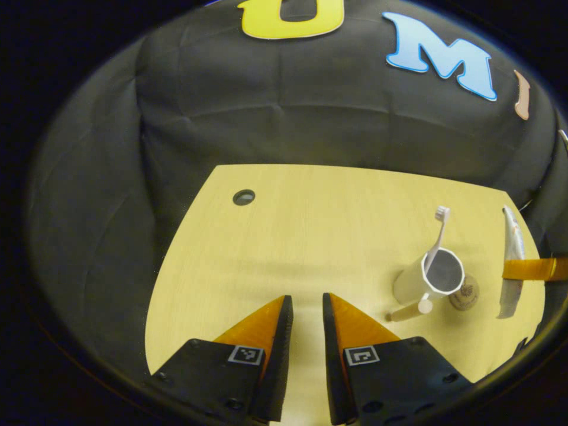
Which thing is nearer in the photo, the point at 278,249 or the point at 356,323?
the point at 356,323

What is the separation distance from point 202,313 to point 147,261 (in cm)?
61.2

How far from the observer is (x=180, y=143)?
0.652 meters

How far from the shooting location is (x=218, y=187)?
1.800ft

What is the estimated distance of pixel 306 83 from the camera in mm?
427

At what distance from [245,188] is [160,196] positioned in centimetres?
61.6

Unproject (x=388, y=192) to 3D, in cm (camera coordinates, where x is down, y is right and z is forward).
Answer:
(-6.8, 29.9, 47.7)

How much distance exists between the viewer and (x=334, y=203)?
0.463 m

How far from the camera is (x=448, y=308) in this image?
0.219 meters

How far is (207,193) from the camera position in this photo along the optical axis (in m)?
0.535

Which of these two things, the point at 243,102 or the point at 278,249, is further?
the point at 243,102

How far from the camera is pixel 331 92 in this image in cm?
43.1

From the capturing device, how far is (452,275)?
0.205 m

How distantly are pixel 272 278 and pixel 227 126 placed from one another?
0.575 metres

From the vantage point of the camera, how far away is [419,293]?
0.209m

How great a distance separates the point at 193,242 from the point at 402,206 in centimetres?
54.5

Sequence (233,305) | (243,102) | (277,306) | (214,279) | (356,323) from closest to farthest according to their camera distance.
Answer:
(356,323)
(277,306)
(233,305)
(214,279)
(243,102)

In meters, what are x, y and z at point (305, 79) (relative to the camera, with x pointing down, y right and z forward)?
(-0.445, 0.048, 0.416)

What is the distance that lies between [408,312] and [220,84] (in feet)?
2.625

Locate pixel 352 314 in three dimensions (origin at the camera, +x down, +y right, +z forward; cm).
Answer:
(8.0, 4.5, 10.5)

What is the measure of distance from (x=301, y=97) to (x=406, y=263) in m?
0.579

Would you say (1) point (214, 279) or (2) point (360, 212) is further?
(2) point (360, 212)

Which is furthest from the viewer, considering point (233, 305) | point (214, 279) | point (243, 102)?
point (243, 102)
